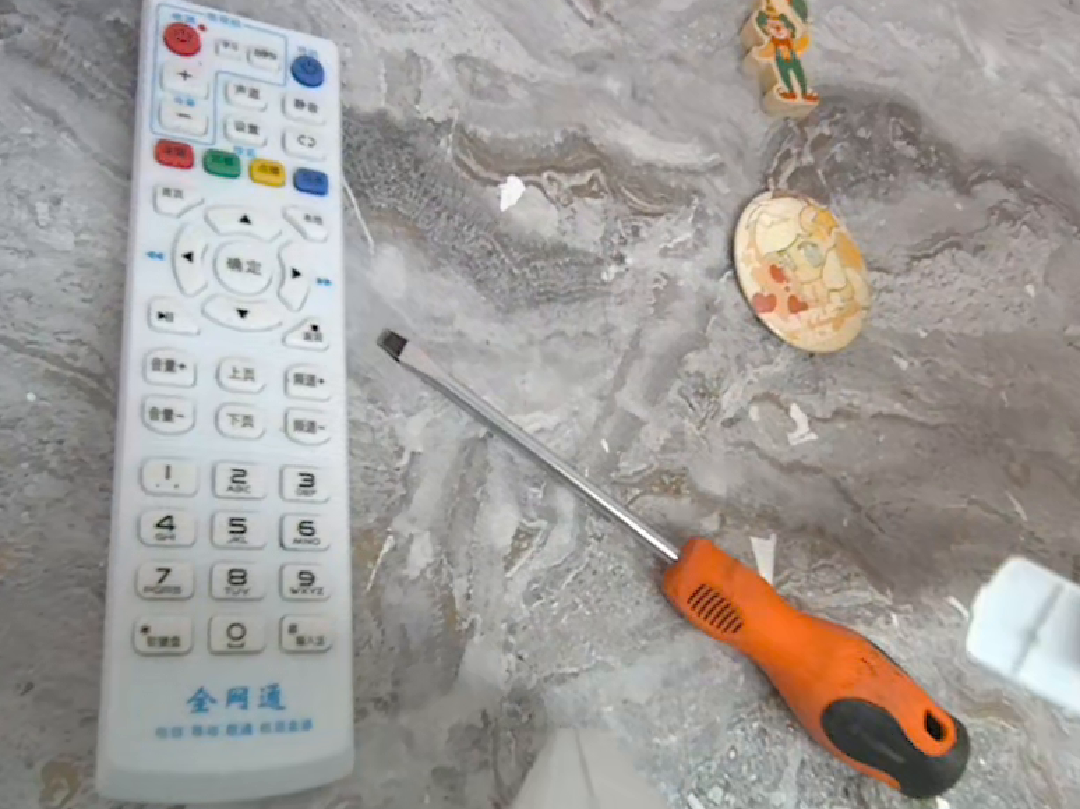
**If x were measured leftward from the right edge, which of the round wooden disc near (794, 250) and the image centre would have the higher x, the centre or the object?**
the centre

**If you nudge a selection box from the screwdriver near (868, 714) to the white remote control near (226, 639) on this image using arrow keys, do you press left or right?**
left

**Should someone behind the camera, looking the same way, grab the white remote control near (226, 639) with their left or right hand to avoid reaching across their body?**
left

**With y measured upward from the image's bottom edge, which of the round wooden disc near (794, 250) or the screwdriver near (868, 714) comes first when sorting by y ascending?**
the screwdriver

